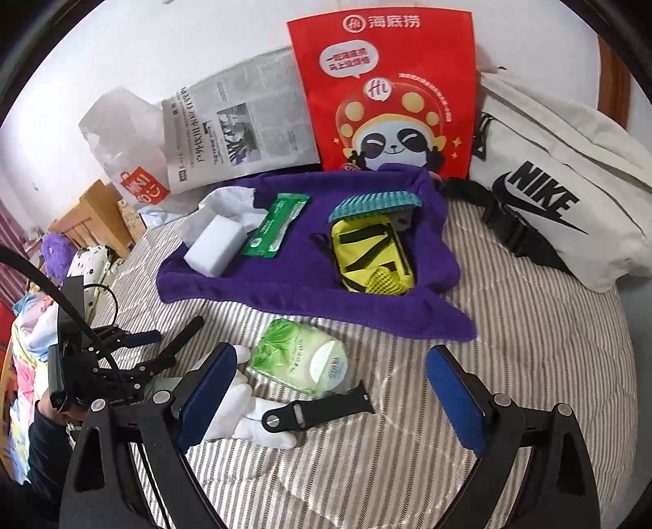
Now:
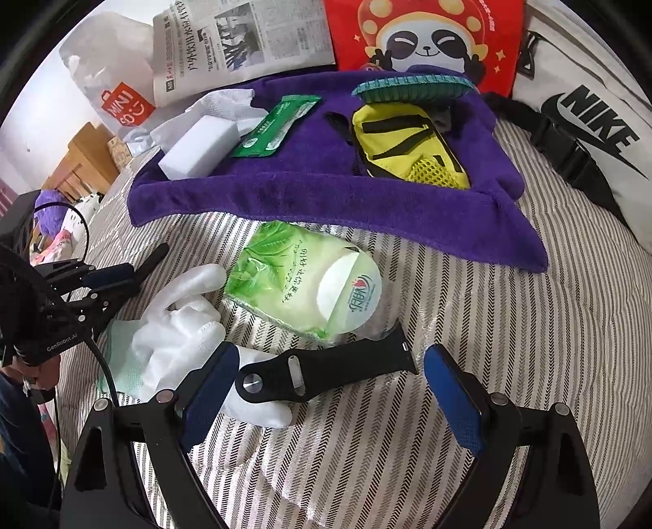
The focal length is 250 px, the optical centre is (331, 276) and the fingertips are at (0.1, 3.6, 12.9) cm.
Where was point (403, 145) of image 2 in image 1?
[368, 254]
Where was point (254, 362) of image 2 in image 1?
[273, 408]
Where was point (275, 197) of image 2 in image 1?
[279, 300]
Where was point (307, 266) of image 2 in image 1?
[303, 350]
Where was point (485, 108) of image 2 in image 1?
[440, 201]
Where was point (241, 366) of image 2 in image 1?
[264, 411]
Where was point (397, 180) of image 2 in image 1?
[359, 291]
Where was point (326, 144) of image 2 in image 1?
[314, 248]
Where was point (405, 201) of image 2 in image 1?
[365, 305]
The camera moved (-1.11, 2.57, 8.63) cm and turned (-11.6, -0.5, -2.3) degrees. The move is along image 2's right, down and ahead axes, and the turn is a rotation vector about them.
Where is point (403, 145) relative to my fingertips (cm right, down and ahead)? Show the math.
Match in image 1: (368, 254)
Lens distortion: too large to triangulate
Estimated depth: about 16.3 cm
Right of the camera: about 5.4 cm
Down from the camera: about -9.9 cm
From the fingertips = (right, down, depth) - fingertips = (5.4, -9.9, 16.3) - (0.1, 3.6, 12.9) = (5.3, -13.5, 3.4) cm
Between the fingers? no
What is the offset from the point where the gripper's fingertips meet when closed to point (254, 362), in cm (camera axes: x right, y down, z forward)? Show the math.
Match in image 1: (273, 408)
Lens distortion: too large to triangulate
Estimated depth: about 12.2 cm
Right of the camera: about -4.0 cm
Down from the camera: about 4.5 cm
From the fingertips = (right, down, depth) - fingertips = (-4.0, 4.5, 12.2) - (0.1, 3.6, 12.9) = (-4.1, 0.9, -0.7) cm
Between the fingers? maybe
